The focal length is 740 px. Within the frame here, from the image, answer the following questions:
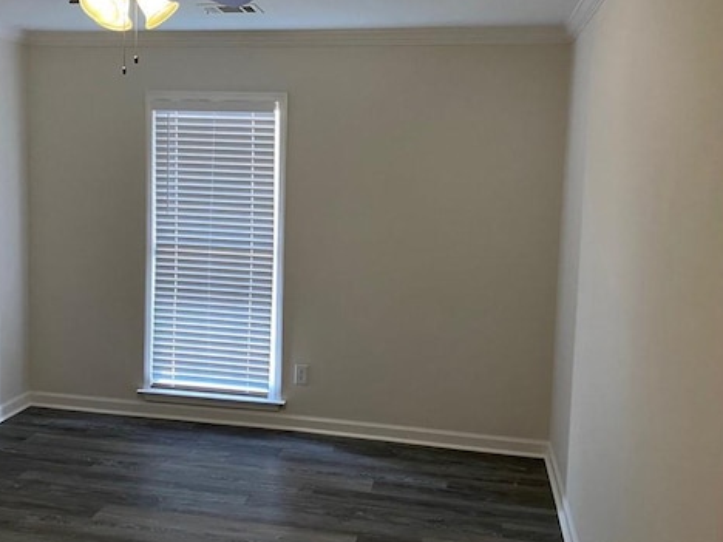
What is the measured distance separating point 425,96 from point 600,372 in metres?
2.12

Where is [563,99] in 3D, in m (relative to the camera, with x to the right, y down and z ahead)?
(1.14, -0.97, 4.26)

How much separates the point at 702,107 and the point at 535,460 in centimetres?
312

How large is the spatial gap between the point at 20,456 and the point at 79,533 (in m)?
1.03

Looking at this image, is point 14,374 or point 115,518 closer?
point 115,518

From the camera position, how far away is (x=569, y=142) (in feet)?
13.6

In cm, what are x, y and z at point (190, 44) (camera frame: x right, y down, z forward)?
(-106, -141, 450)

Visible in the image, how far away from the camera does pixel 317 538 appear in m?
3.41

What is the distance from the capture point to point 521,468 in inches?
170

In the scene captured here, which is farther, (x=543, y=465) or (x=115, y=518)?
(x=543, y=465)

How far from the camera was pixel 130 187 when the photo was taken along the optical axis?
4.67 metres

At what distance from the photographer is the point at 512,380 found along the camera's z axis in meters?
4.52

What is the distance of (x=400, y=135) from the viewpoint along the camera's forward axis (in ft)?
14.4

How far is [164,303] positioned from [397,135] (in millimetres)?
1851

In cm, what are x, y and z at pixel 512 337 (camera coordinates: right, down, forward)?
(89, 39, 449)

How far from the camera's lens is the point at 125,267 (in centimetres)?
475

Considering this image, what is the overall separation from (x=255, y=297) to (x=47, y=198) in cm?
154

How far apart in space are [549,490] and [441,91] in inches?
89.9

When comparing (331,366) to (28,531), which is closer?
(28,531)

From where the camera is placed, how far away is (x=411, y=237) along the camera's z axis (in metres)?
4.47

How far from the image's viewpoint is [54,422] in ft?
15.3
